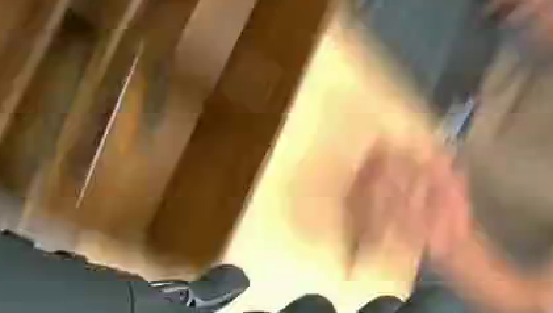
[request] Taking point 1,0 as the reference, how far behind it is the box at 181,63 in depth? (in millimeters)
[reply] Just about 75 mm.
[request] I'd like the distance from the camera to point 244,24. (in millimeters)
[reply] Estimated at 393 mm.
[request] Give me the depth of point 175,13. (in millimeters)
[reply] Its depth is about 350 mm.
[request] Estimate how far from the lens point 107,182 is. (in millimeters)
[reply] Approximately 344 mm.
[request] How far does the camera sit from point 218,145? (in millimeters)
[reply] 365 mm from the camera.
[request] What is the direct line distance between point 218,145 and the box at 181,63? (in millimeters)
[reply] 58 mm or so.
